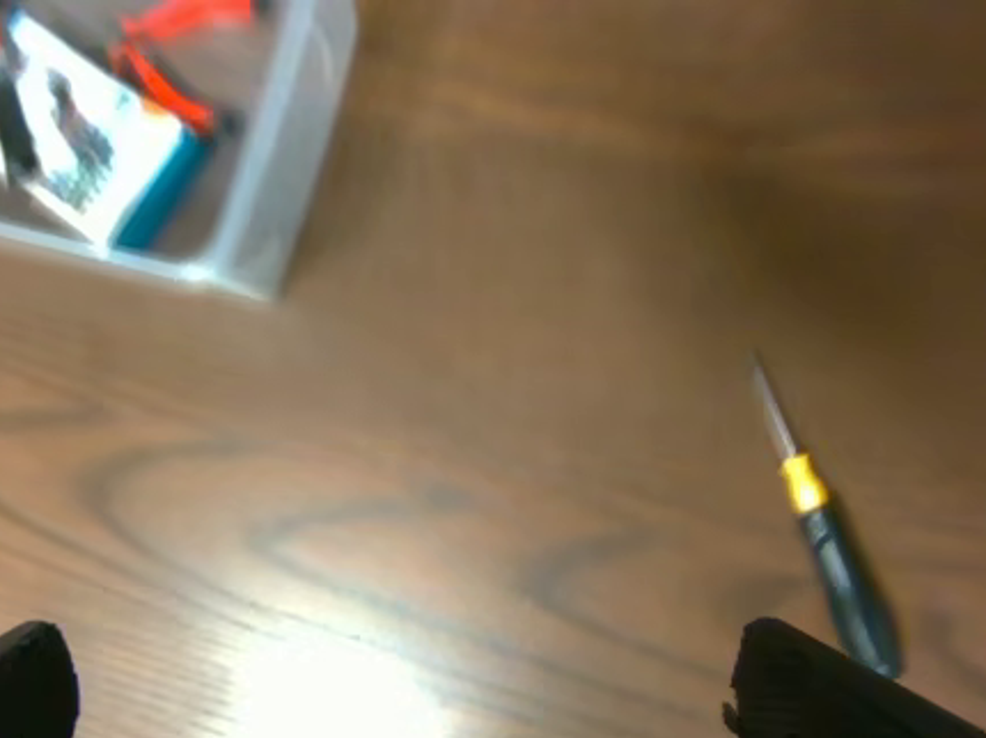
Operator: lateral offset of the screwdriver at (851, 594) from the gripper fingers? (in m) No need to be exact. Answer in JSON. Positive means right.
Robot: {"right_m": 0.20}
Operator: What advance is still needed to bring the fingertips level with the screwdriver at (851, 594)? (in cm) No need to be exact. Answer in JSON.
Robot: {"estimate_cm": 19}
